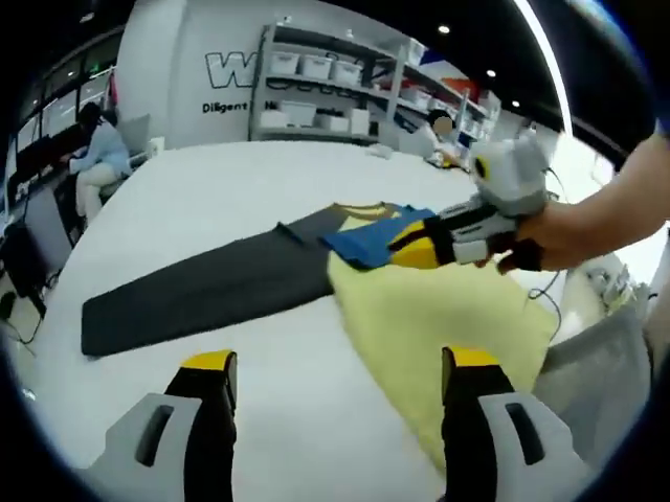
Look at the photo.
- Give me the direct distance from the long dark grey template near x=200, y=294 to the spot at pixel x=365, y=169.
A: 66.4 centimeters
B: 14.2 centimeters
C: 39.7 centimeters
D: 23.8 centimeters
- A
- Can you tell if the spot at pixel x=414, y=387 is closer to the camera than the desk near x=230, y=190?
A: Yes
B: No
- A
- Work out how far the spot at pixel x=350, y=75 is from the blue sleeve near x=361, y=237.
A: 1054.4 centimeters
B: 228.1 centimeters
C: 2267.2 centimeters
D: 490.4 centimeters
- B
- which one is more distant the yellow garment near x=429, y=314 or the long dark grey template near x=200, y=294
A: the yellow garment
B: the long dark grey template
- A
- Of the spot at pixel x=309, y=293 and the white table near x=209, y=199, which has the smaller depth?
A: the white table near x=209, y=199
B: the spot at pixel x=309, y=293
- B
- Is it more than 18 centimeters from the camera to the blue sleeve near x=361, y=237?
A: No
B: Yes
- B
- How much farther than the spot at pixel x=187, y=328 is the spot at pixel x=230, y=219 from the camera?
A: 16.5 centimeters
B: 9.7 centimeters
C: 5.7 centimeters
- A
- The spot at pixel x=233, y=206 is how far from the camera?
A: 6.2 centimeters
B: 20.1 centimeters
C: 36.3 centimeters
D: 11.2 centimeters
- C
